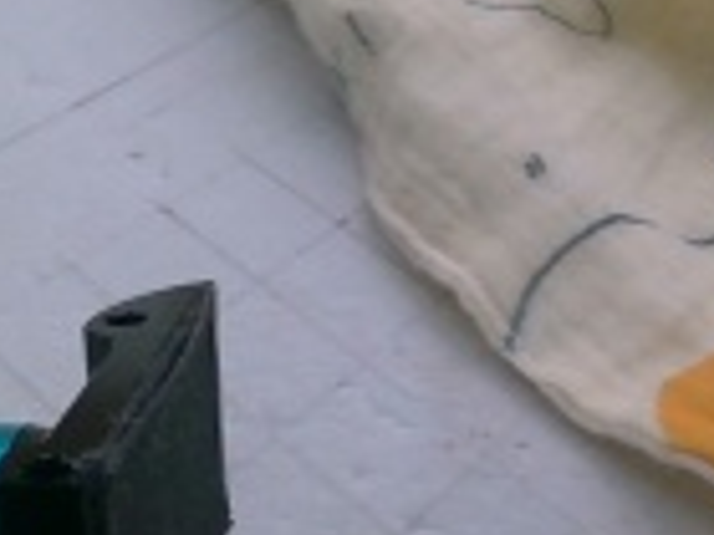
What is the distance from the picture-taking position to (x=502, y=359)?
6.95 inches

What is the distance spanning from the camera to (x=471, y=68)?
0.197m

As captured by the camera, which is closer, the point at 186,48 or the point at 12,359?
the point at 12,359

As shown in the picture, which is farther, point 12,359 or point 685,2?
point 685,2

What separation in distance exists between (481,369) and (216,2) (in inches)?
4.32

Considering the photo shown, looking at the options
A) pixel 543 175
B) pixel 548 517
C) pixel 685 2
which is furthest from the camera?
pixel 685 2

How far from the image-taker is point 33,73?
0.219 metres

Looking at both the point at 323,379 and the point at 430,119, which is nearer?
the point at 323,379

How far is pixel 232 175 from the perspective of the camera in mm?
202

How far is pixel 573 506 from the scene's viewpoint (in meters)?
0.158

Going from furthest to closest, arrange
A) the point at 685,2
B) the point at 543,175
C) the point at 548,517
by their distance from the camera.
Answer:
1. the point at 685,2
2. the point at 543,175
3. the point at 548,517

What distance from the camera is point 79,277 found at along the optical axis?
0.601 feet

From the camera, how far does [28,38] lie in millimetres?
226

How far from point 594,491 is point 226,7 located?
0.438ft

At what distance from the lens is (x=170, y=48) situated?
22.8 cm

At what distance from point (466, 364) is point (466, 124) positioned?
0.138ft

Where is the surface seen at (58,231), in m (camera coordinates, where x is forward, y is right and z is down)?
(0.190, -0.050, -0.006)

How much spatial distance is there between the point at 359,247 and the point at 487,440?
0.044m

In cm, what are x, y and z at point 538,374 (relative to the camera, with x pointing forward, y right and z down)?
(17.1, 2.8, 1.7)

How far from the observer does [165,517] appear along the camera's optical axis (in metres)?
0.082

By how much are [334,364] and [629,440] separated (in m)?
0.047

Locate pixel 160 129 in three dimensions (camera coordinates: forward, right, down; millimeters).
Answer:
(210, -36, -26)
